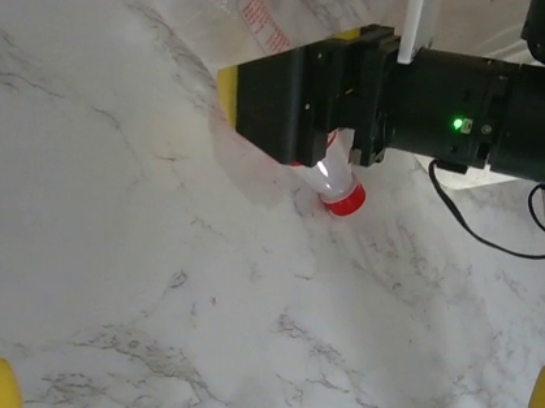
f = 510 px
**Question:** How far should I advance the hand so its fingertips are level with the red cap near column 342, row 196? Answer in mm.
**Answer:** 267

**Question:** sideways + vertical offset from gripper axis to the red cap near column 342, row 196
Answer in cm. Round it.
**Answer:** right 5, down 9

